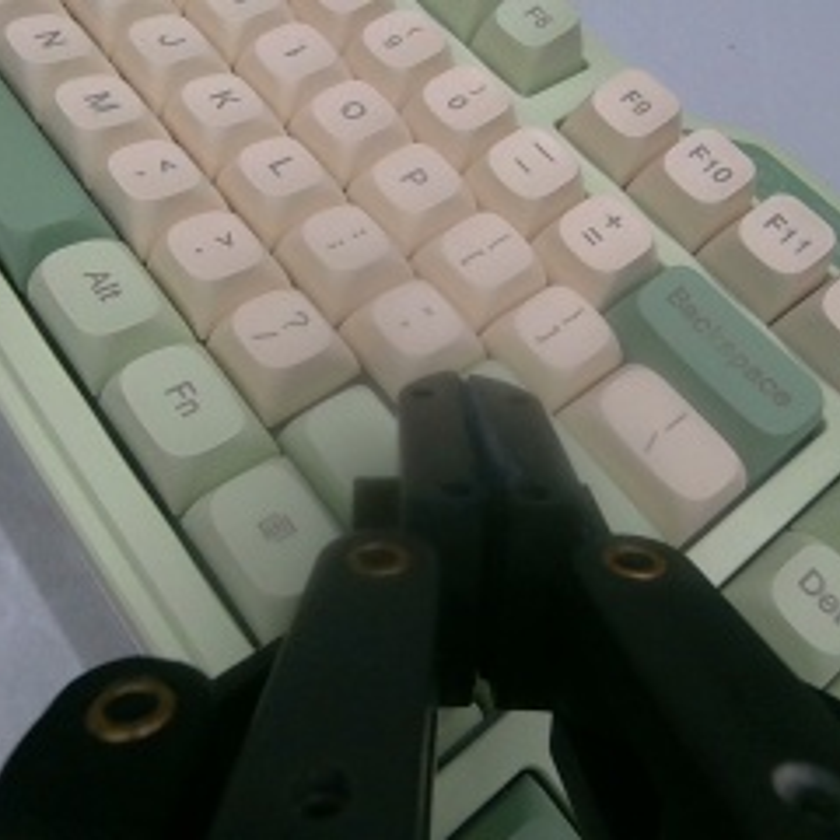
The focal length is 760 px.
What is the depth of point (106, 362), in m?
0.111
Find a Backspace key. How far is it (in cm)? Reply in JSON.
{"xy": [715, 358], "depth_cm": 12.1}
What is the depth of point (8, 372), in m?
0.114
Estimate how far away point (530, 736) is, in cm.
9.3
